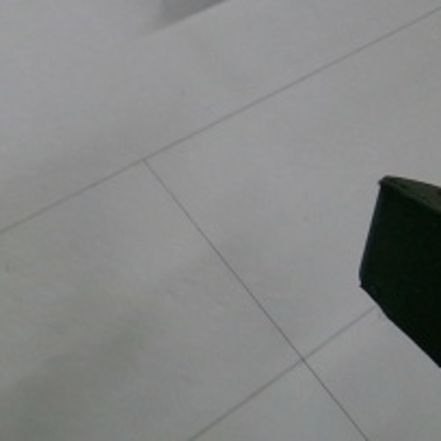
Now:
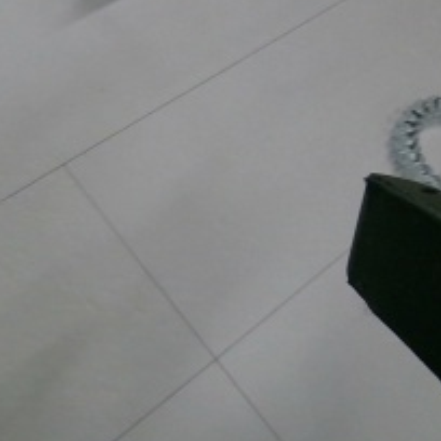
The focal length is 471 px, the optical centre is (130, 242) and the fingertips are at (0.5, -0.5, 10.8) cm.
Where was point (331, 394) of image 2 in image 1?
[432, 403]
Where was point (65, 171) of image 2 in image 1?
[146, 166]
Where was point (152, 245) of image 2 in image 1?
[233, 240]
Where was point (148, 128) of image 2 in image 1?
[229, 128]
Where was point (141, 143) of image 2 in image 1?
[222, 142]
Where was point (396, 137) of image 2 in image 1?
out of view
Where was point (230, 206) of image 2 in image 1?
[314, 205]
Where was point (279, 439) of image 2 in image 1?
out of view
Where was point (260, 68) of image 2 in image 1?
[345, 74]
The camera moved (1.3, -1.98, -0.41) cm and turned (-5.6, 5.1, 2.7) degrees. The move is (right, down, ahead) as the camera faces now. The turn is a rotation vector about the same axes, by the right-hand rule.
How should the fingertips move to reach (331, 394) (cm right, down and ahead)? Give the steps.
In image 1: (432, 403)
Lens distortion: small
With the camera's turn undone = (432, 403) rotated by (5.6, -5.1, -2.7) degrees = (375, 334)
Parallax in y = 334 - 394 = -60 px
Pixels from centre = 334 - 242 = 92 px
Depth = (focal length * move down - pixels from centre * move ahead) / parallax = (471 * (-1.98) - 92 * (-0.41)) / (-60) = (-932.58 - (-37.72)) / (-60) = -894.86 / (-60) = 14.9 cm
Right of the camera = (x - centre x) * depth / focal length = (331 - 130) * 14.9 / 471 = 6.4 cm
Down from the camera = (y - centre y) * depth / focal length = (394 - 242) * 14.9 / 471 = 4.8 cm
Offset = (right, down, depth) - fingertips = (6.4, 4.8, 14.9) - (0.5, -0.5, 10.8) = (5.9, 5.3, 4.1) cm
If I closed now, would that point be between the fingertips? no
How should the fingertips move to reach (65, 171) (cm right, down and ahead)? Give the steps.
In image 1: (146, 166)
Lens distortion: small
With the camera's turn undone = (146, 166) rotated by (5.6, -5.1, -2.7) degrees = (99, 118)
Parallax in y = 118 - 171 = -53 px
Pixels from centre = 118 - 242 = -124 px
Depth = (focal length * move down - pixels from centre * move ahead) / parallax = (471 * (-1.98) - (-124) * (-0.41)) / (-53) = (-932.58 - 50.84) / (-53) = -983.42 / (-53) = 18.6 cm
Right of the camera = (x - centre x) * depth / focal length = (65 - 130) * 18.6 / 471 = -2.6 cm
Down from the camera = (y - centre y) * depth / focal length = (171 - 242) * 18.6 / 471 = -2.8 cm
Offset = (right, down, depth) - fingertips = (-2.6, -2.8, 18.6) - (0.5, -0.5, 10.8) = (-3.1, -2.3, 7.8) cm
If I closed now, would that point be between the fingertips? no
